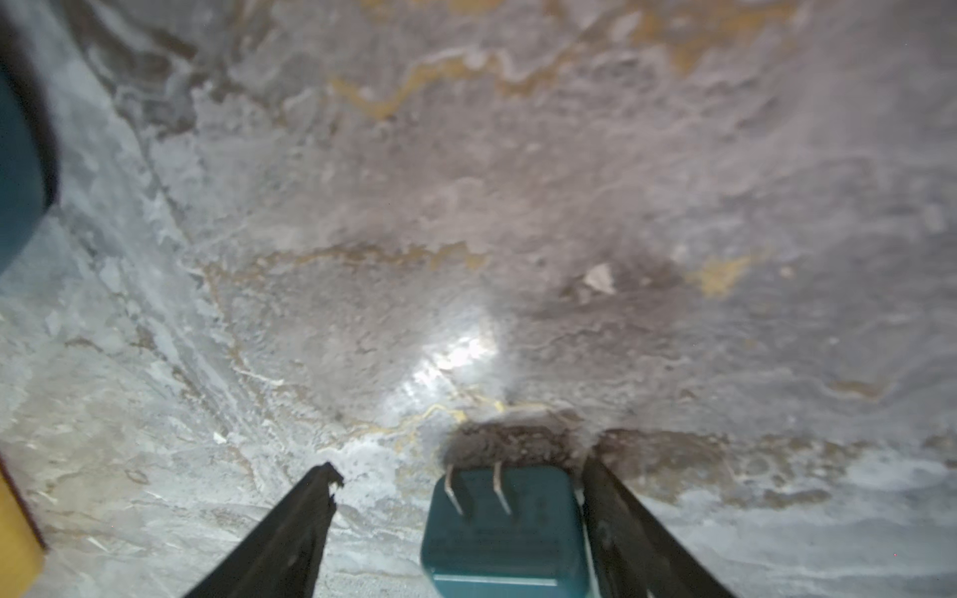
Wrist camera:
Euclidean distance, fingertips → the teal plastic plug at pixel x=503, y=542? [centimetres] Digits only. 1.6
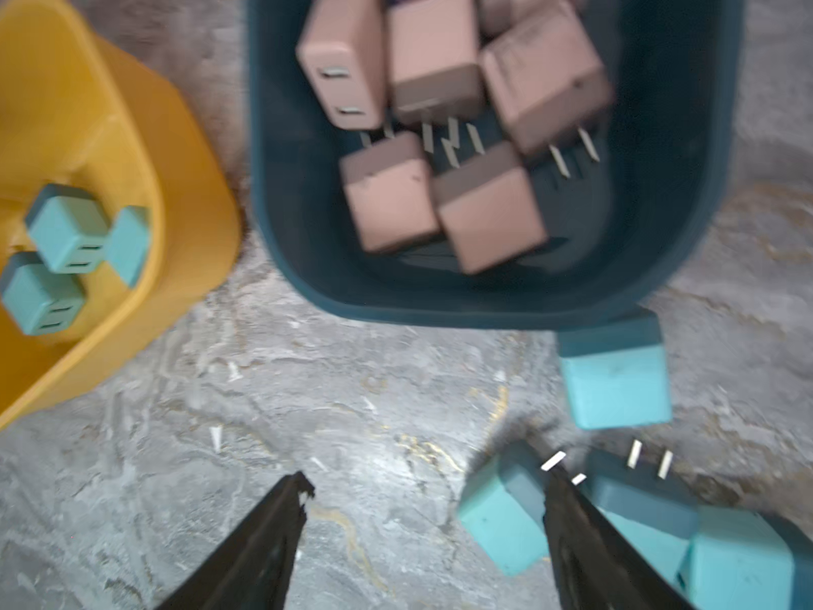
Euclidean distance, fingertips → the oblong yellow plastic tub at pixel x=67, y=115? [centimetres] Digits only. 33.1
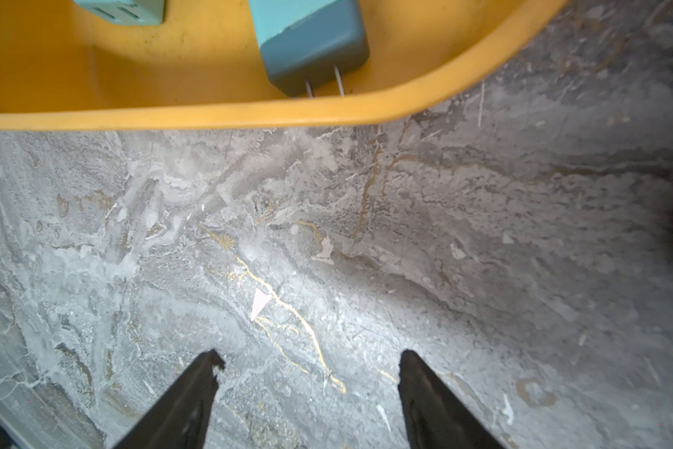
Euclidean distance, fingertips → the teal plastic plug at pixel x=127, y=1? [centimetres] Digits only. 18.0
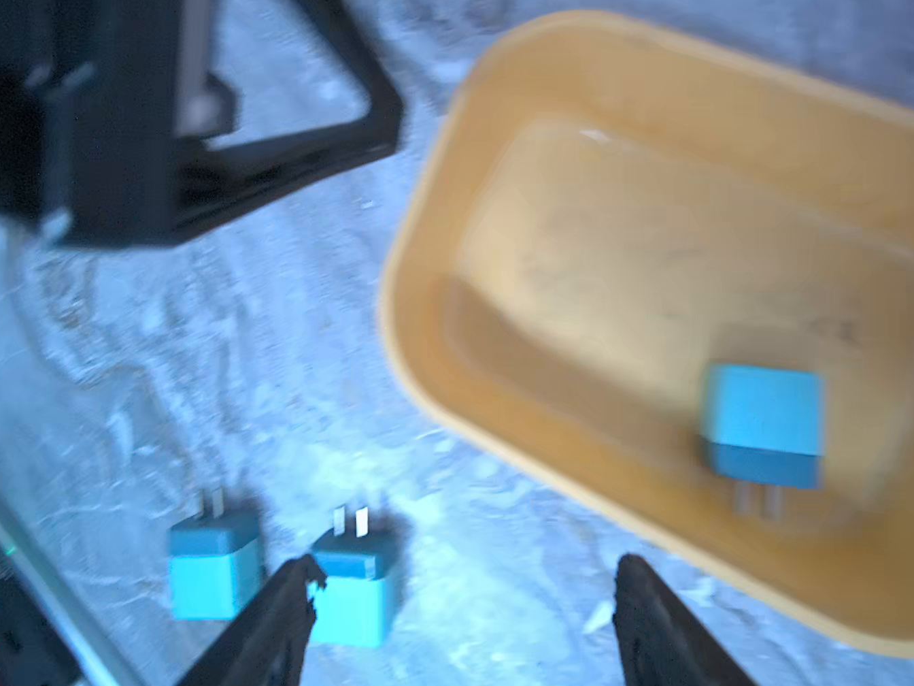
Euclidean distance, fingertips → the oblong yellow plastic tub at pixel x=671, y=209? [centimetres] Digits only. 19.8
